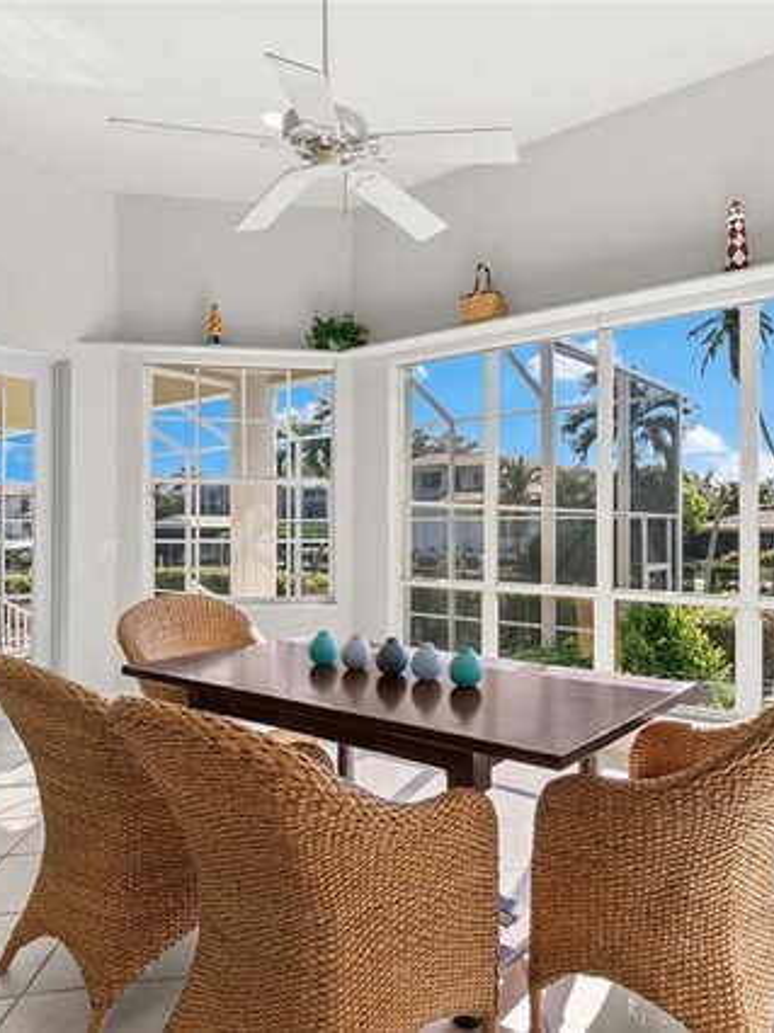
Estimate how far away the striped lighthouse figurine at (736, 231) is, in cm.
343.4
